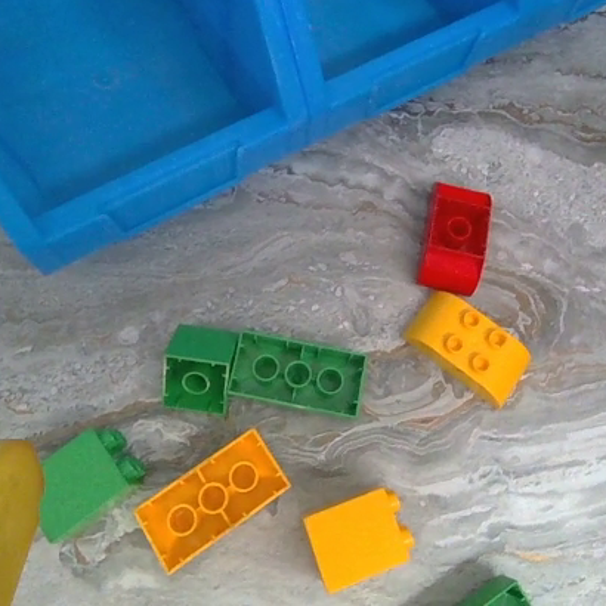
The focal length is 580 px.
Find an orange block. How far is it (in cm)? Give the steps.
Position in the image: (356, 540)
Edges: (315, 556), (401, 523)
Span in pixels = sqrt((401 - 315)^2 + (556 - 523)^2) = 92 px
Physical span ≈ 3.9 cm
Depth = focal length * physical span / span in pixels = 580 * 3.9 / 92 = 24.6 cm
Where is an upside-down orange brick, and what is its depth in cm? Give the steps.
Position in the image: (212, 497)
Edges: (150, 543), (272, 457)
Span in pixels = sqrt((272 - 150)^2 + (543 - 457)^2) = 149 px
Physical span ≈ 6.4 cm
Depth = focal length * physical span / span in pixels = 580 * 6.4 / 149 = 24.9 cm
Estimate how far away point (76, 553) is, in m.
0.268
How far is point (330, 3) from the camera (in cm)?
38.9
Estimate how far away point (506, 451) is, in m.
0.297
